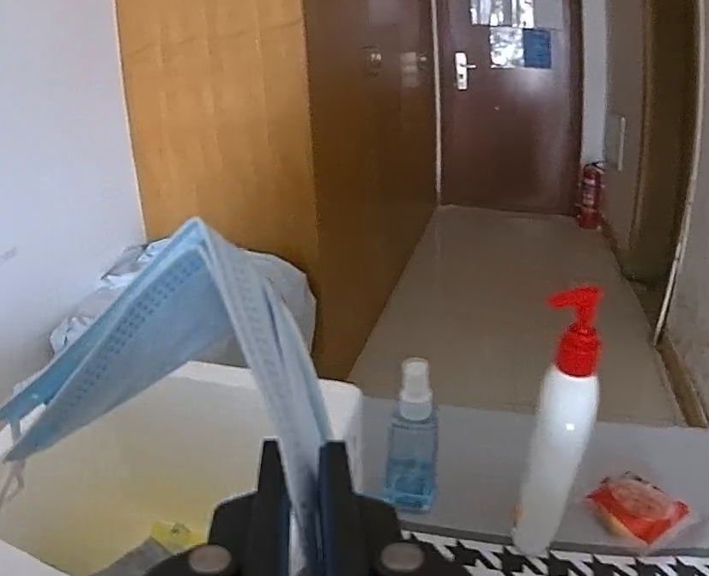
Q: Tell me how far into the scene pixel (554, 51) sits, measured from the camera.
A) 3.1 ft
B) 5.7 ft
C) 1.7 ft
D) 10.4 ft
A: D
Q: Tell me how far into the scene pixel (708, 171) sits, measured from the camera.
A) 2.8 ft
B) 5.0 ft
A: B
Q: Tell me how far into the scene pixel (608, 312) sits, measured from the camera.
A) 13.5 ft
B) 7.5 ft
A: B
Q: Tell me how far into the scene pixel (141, 207) sits, measured from the camera.
A) 8.3 ft
B) 13.3 ft
C) 5.1 ft
A: C
